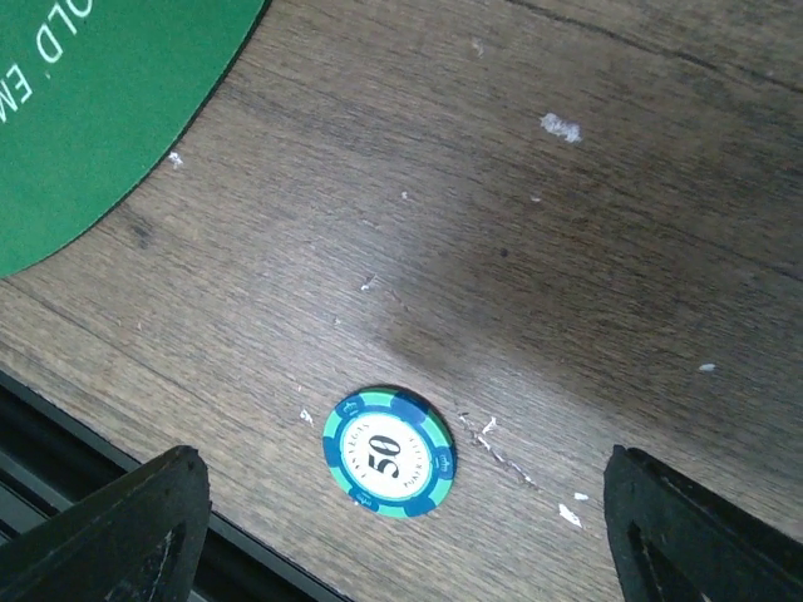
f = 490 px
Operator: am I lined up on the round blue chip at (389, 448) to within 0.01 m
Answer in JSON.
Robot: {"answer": false}
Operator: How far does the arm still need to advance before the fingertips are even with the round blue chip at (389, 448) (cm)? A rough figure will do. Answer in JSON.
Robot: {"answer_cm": 4}
